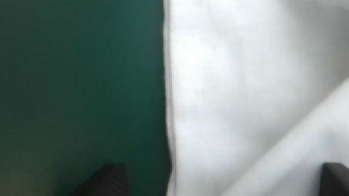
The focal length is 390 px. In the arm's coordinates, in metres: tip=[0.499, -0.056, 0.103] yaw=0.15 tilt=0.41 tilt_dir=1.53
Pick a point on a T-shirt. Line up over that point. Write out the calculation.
T-shirt: at (290, 75)
Going straight down, the gripper lands at: (228, 190)
Offset right in the picture ≈ 0.022 m
Offset up in the picture ≈ 0.035 m
Picture right, in the arm's axes = (cos(yaw), sin(yaw)) = (cos(0.15), sin(0.15)) = (0.989, 0.149)
Picture up, in the arm's axes = (-sin(yaw), cos(yaw)) = (-0.149, 0.989)
Move = offset right × picture right + offset up × picture up = 0.022 × (0.989, 0.149) + 0.035 × (-0.149, 0.989) = (0.017, 0.038) m
Goal = tip + move = (0.499, -0.056) + (0.017, 0.038) = (0.516, -0.018) m
Length of the move = √(0.017² + 0.038²) = 0.042 m
Lined up already (within 0.02 m)? 0.042 ≥ 0.02, so no
